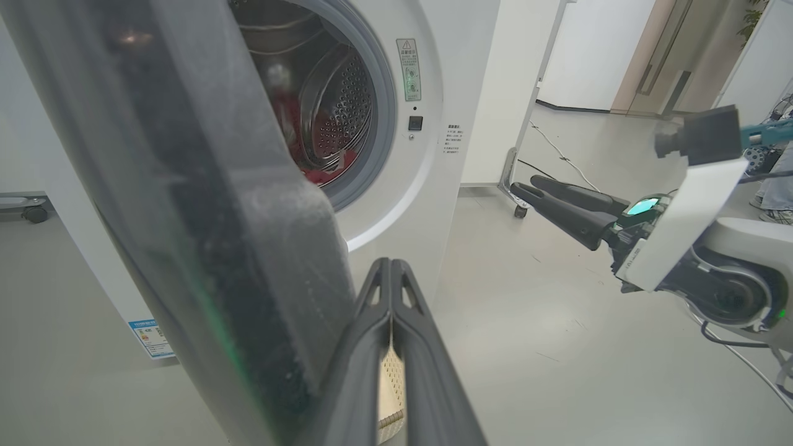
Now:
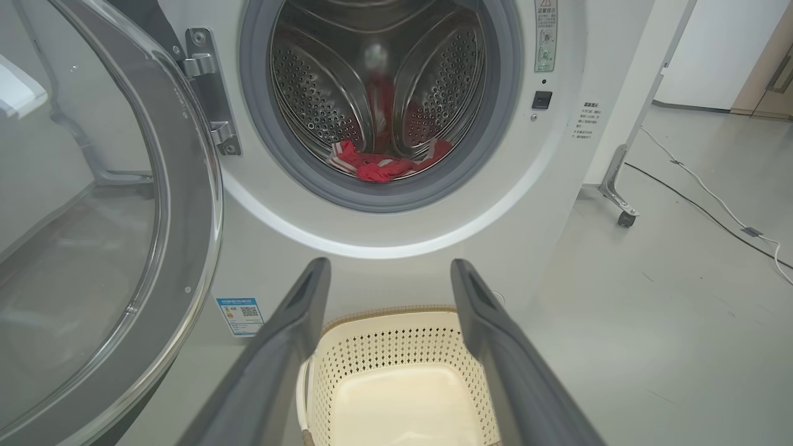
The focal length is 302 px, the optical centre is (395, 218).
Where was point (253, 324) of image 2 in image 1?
[168, 345]
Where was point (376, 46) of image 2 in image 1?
[278, 65]
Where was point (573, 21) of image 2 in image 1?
[431, 61]
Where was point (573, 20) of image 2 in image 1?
[430, 60]
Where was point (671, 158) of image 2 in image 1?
[560, 155]
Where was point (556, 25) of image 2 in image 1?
[418, 64]
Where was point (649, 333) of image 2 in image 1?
[535, 305]
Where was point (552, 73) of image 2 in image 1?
[421, 101]
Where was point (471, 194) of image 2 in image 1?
[368, 202]
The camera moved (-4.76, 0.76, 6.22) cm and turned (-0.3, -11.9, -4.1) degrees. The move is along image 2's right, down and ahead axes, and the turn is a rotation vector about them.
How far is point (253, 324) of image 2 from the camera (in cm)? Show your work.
Match in image 1: (168, 345)
Lens distortion: small
With the camera's turn undone = (168, 345) rotated by (0.3, 11.9, 4.1) degrees = (247, 316)
Parallax in y = 316 - 324 = -8 px, too small to triangulate
Estimated depth: about 52.7 cm
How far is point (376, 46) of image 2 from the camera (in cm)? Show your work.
Match in image 1: (278, 65)
Lens distortion: small
With the camera's turn undone = (278, 65) rotated by (0.3, 11.9, 4.1) degrees = (356, 66)
Parallax in x = 356 - 376 = -20 px
Pixels from centre = 356 - 395 = -39 px
Depth = (focal length * move right - pixels from centre * move ahead) / parallax = (302 * (-4.76) - (-39) * 6.22) / (-20) = (-1437.52 - (-242.58)) / (-20) = -1194.94 / (-20) = 59.7 cm
